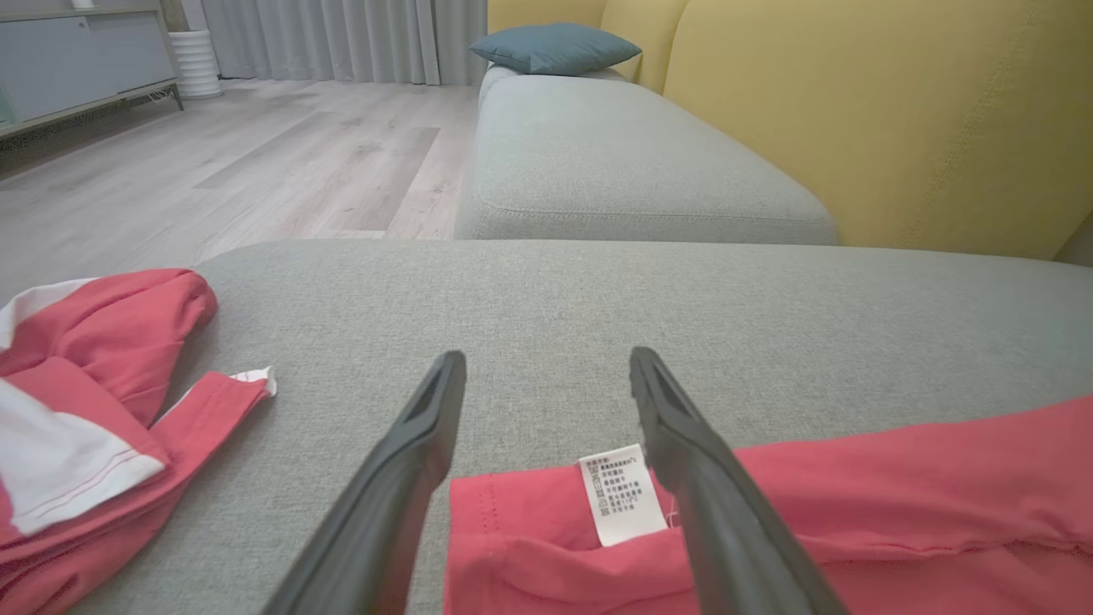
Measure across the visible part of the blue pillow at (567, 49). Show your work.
Physical size ≈ 65.3 cm
Edges: (470, 49), (640, 49)
Size in the image = 640 − 470 = 170 px
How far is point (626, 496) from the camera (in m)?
0.158
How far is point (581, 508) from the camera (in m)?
0.156
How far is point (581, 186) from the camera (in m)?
0.575
